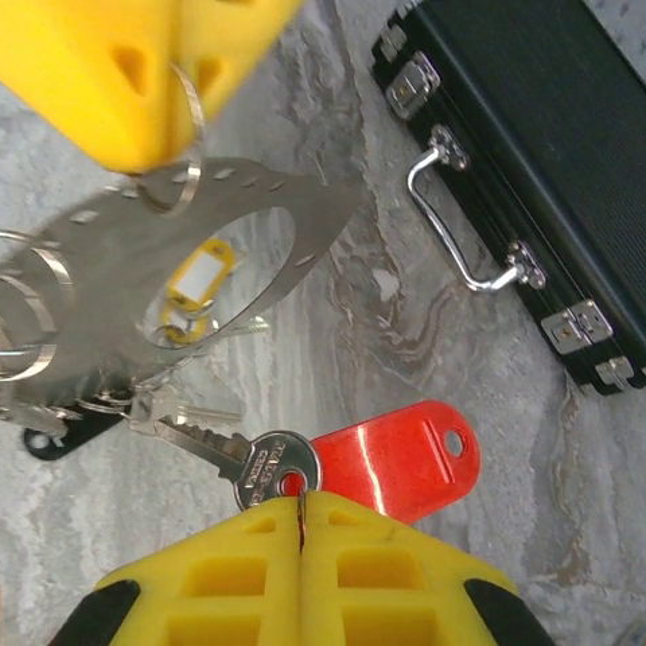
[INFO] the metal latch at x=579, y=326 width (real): 2.7 cm
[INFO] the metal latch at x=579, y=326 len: 3.8 cm
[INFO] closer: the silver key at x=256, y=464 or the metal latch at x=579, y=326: The silver key
